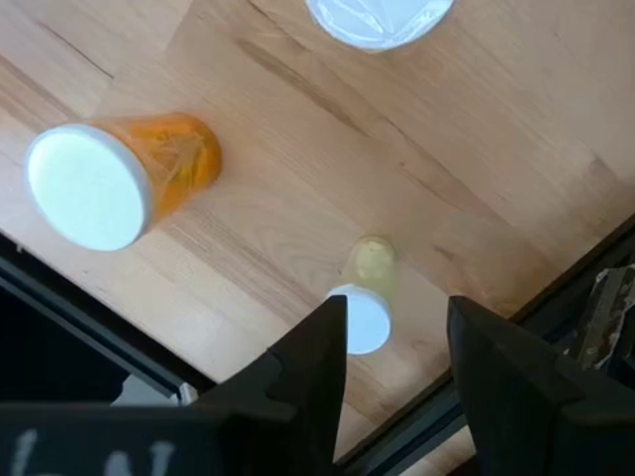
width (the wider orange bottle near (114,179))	4.3 cm
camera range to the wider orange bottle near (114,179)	13.9 cm
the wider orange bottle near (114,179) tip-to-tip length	7.5 cm
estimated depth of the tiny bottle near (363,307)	15.1 cm
